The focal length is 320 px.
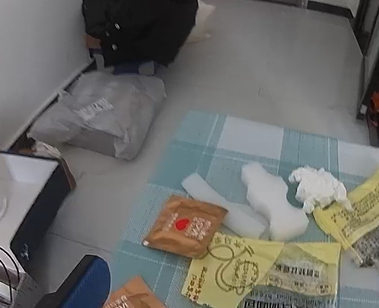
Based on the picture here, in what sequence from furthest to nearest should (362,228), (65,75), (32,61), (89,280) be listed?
1. (65,75)
2. (32,61)
3. (362,228)
4. (89,280)

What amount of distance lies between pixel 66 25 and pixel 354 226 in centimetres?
115.7

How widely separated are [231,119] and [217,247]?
19.8 centimetres

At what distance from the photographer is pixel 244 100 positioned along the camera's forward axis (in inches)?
47.20

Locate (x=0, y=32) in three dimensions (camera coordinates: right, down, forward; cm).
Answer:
(-57.1, -35.7, 78.0)

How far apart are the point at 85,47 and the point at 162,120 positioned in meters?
0.484

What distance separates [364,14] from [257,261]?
2.175 meters

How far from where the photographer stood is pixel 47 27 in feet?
3.191

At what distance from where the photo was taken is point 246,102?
1.186 m

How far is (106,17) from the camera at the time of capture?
0.985 m

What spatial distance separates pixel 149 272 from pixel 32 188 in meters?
0.597

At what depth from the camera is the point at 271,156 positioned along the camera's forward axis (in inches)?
14.33

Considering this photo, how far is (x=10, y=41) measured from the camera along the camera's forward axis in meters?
0.834

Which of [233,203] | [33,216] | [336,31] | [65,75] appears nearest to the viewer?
[233,203]

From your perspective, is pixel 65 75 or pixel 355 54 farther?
pixel 355 54

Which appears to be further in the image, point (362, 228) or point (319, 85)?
point (319, 85)

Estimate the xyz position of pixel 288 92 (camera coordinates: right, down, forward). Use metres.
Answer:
(0.393, -0.251, 1.242)

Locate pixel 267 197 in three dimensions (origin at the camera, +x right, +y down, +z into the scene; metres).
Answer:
(0.073, 0.041, 0.295)

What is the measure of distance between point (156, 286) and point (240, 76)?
1.194 meters

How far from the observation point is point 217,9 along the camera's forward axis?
2.006m

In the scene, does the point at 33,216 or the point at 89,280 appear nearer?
the point at 89,280

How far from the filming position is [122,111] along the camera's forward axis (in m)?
0.938

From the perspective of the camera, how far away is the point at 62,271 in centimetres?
70.2
